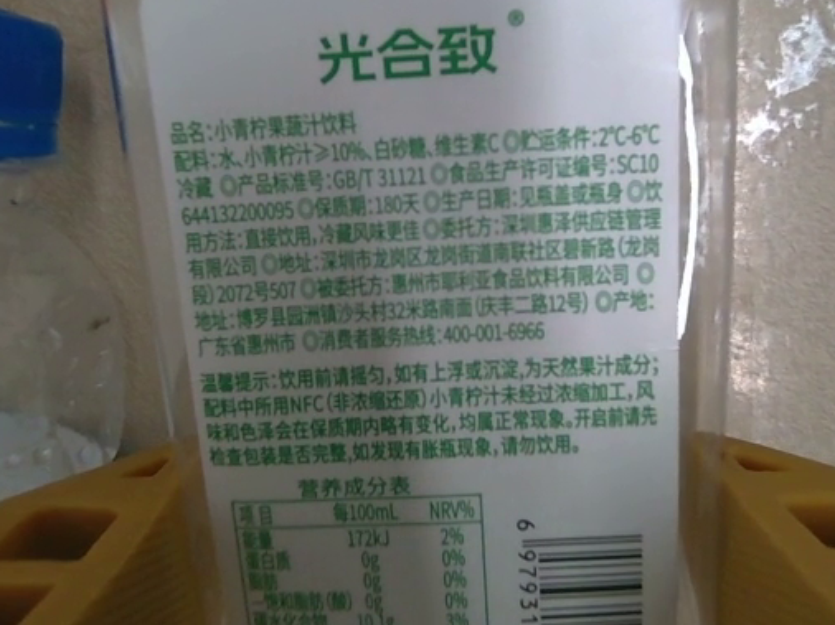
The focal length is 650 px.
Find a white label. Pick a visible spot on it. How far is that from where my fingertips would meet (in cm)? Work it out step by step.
Where the fingertips would meet: pixel (451, 463), depth ≈ 9.4 cm
White label: pixel (421, 157), depth ≈ 6.4 cm
Ahead = object depth − fingertip depth = 6.4 − 9.4 = -3.0 cm
Right of the fingertips ≈ -0.3 cm
Down from the fingertips ≈ -4.1 cm
Total distance = √(ahead² + right² + down²) = √((-3.0)² + (-0.3)² + (-4.1)²) = 5.1 cm
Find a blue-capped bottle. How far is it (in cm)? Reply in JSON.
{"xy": [20, 314], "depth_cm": 11.1}
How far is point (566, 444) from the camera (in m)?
0.068
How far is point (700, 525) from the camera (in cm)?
8.3
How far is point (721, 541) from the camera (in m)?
0.079
